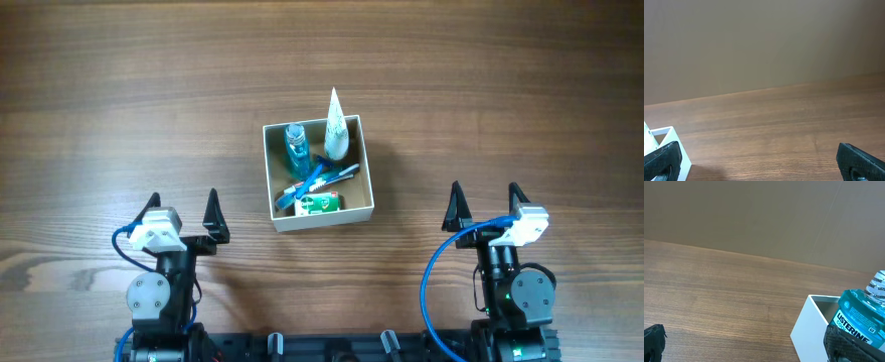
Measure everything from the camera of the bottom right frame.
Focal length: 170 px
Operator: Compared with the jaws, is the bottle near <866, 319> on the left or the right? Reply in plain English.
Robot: Right, judging by the image.
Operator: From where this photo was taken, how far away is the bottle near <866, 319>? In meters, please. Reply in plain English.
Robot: 0.210 metres, roughly.
